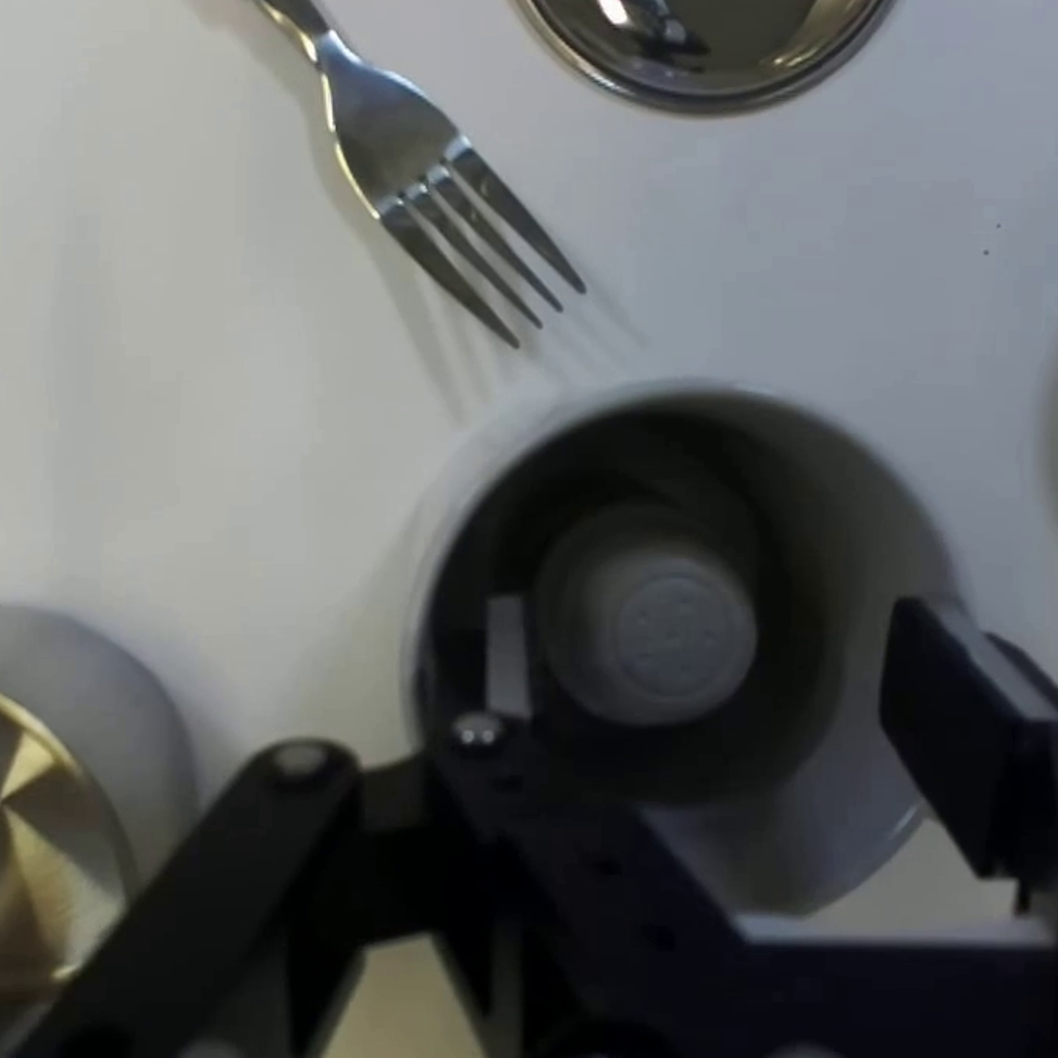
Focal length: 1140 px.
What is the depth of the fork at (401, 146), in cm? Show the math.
Actual size ~ 2.4 cm
Endpoints: (353, 187), (441, 113)
Size in pixels = sqrt((441 - 353)**2 + (187 - 113)**2) = 115 px
Distance from the camera = focal length * actual size / size in pixels = 1140 * 2.4 / 115 = 23.8 cm
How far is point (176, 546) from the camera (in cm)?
25.0
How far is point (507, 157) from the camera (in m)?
0.243
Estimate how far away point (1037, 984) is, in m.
0.092
